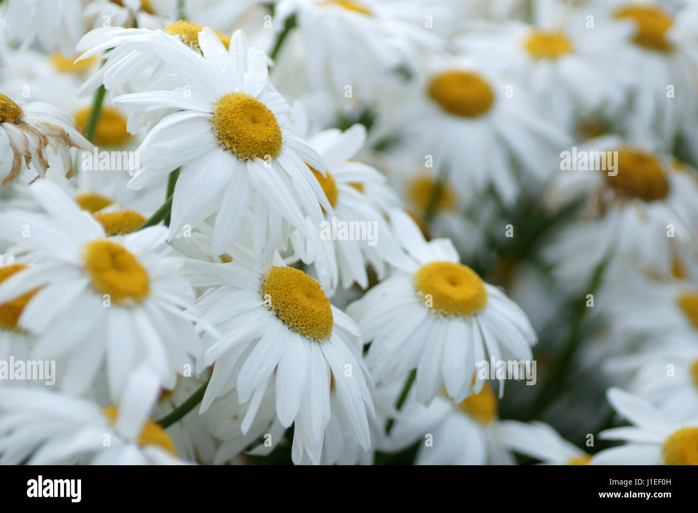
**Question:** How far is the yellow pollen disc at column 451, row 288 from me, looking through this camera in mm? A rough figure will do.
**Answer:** About 330 mm from the camera.

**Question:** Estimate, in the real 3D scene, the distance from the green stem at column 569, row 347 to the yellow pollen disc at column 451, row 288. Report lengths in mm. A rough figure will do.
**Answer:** Roughly 125 mm.

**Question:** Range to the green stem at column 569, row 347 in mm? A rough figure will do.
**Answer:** I'd estimate 434 mm.

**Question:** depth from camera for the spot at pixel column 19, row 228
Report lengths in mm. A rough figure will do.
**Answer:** 248 mm, roughly.

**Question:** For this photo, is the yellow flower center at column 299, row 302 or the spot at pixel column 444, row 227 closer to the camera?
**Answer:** The yellow flower center at column 299, row 302 is closest.

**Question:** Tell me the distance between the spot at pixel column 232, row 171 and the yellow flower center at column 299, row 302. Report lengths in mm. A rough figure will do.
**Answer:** Best guess: 43 mm.

